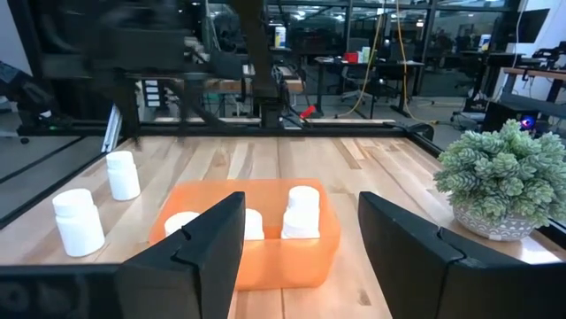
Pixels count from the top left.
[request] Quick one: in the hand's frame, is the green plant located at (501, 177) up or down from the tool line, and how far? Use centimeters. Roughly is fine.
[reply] 8 down
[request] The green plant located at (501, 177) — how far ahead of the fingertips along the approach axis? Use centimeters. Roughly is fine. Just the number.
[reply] 20
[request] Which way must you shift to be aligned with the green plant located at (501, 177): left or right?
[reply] right
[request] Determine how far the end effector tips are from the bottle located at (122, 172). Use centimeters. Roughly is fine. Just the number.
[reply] 42
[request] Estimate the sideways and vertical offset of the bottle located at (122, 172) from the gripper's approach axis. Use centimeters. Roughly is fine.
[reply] 25 left, then 12 down
